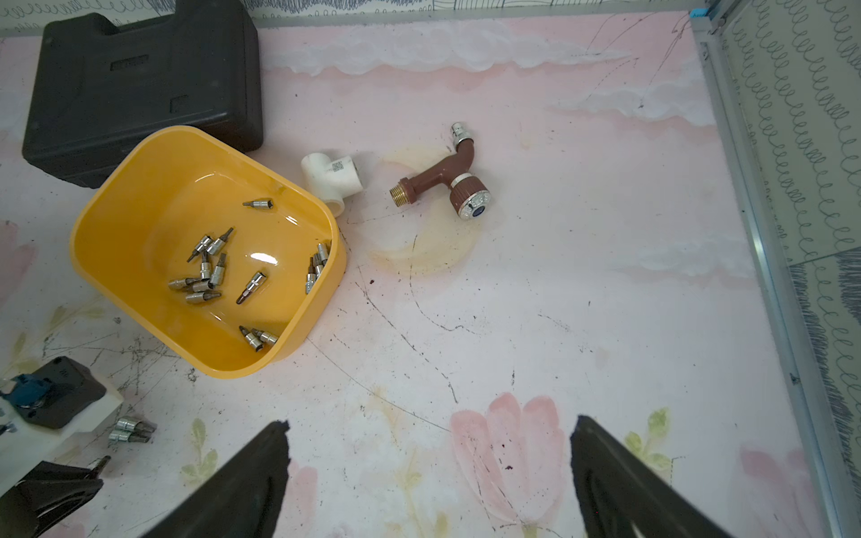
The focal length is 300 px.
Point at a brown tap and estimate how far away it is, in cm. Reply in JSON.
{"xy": [450, 172], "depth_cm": 32.3}
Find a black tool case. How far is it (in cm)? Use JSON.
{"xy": [127, 81], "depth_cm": 32.7}
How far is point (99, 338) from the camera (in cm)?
32.3
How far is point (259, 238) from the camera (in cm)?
33.8
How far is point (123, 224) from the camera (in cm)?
31.5
